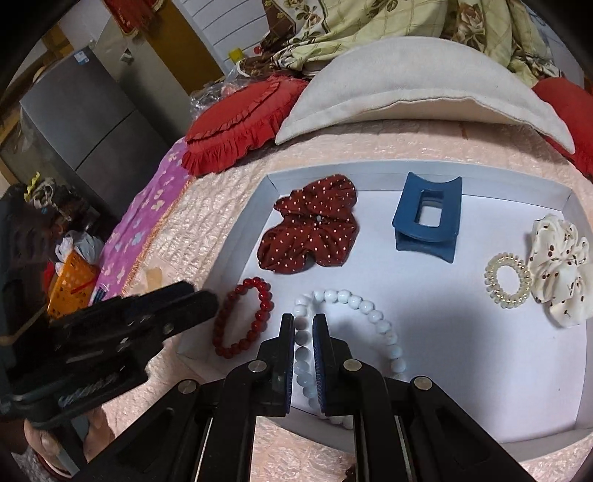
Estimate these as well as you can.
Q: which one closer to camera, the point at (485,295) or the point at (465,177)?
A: point at (485,295)
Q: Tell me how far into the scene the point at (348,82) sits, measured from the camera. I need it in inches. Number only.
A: 8.7
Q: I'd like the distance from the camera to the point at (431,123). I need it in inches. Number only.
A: 9.1
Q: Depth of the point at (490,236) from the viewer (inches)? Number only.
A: 5.2
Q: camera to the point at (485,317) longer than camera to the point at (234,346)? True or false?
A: False.
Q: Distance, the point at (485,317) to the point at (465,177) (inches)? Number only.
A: 4.6
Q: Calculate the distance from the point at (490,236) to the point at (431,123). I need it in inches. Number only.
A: 7.8
